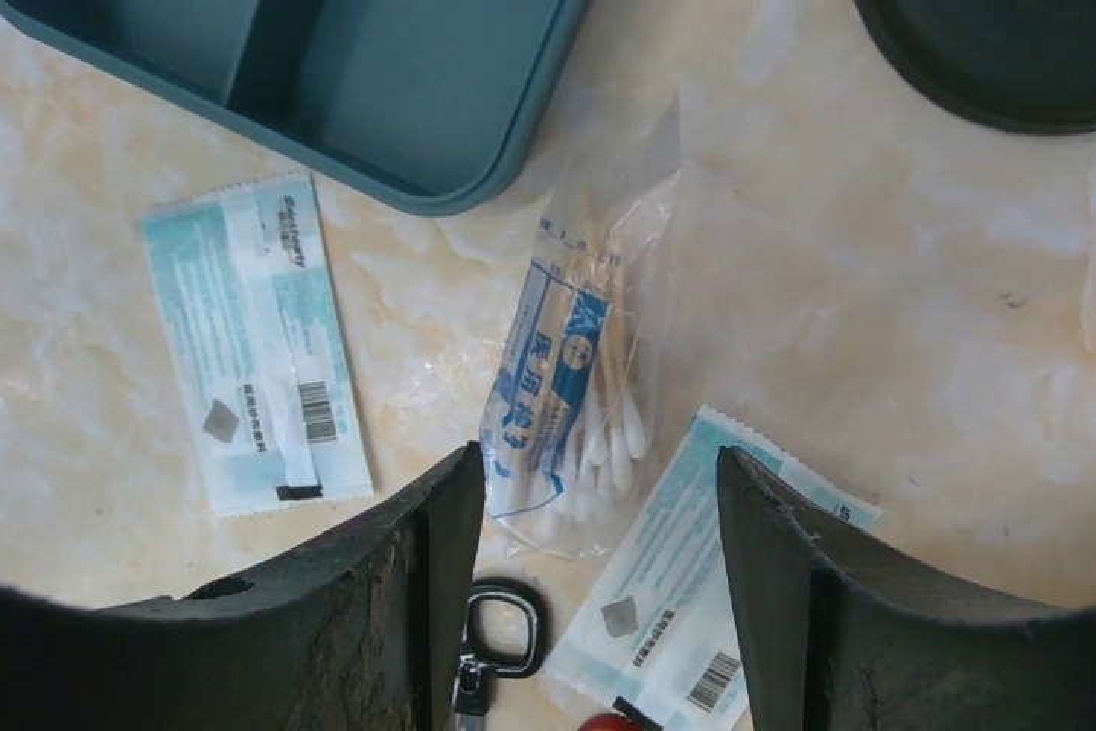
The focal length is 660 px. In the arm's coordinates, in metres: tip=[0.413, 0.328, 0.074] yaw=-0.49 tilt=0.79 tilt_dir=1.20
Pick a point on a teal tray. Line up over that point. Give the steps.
Teal tray: at (395, 90)
Where the gripper would land: (619, 427)
Offset right in the image ≈ -0.067 m
Offset up in the image ≈ 0.097 m
Image right, in the arm's axes = (cos(yaw), sin(yaw)) = (cos(-0.49), sin(-0.49)) = (0.882, -0.471)
Image up, in the arm's axes = (-sin(yaw), cos(yaw)) = (0.471, 0.882)
Move = offset right · image right + offset up · image up = -0.067 · (0.882, -0.471) + 0.097 · (0.471, 0.882) = (-0.013, 0.117) m
Goal = tip + move = (0.413, 0.328) + (-0.013, 0.117) = (0.400, 0.445) m
Length of the move = √((-0.013)² + 0.117²) = 0.118 m
Lined up already (within 0.02 m)? 0.118 ≥ 0.02, so no
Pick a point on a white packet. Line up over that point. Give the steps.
White packet: at (574, 392)
Where the gripper would land: (619, 427)
Offset right in the image ≈ -0.010 m
Offset up in the image ≈ 0.013 m
Image right, in the arm's axes = (cos(yaw), sin(yaw)) = (cos(-0.49), sin(-0.49)) = (0.882, -0.471)
Image up, in the arm's axes = (-sin(yaw), cos(yaw)) = (0.471, 0.882)
Move = offset right · image right + offset up · image up = -0.010 · (0.882, -0.471) + 0.013 · (0.471, 0.882) = (-0.003, 0.016) m
Goal = tip + move = (0.413, 0.328) + (-0.003, 0.016) = (0.410, 0.344) m
Length of the move = √((-0.003)² + 0.016²) = 0.016 m
Lined up already (within 0.02 m)? 0.016 < 0.02, so yes
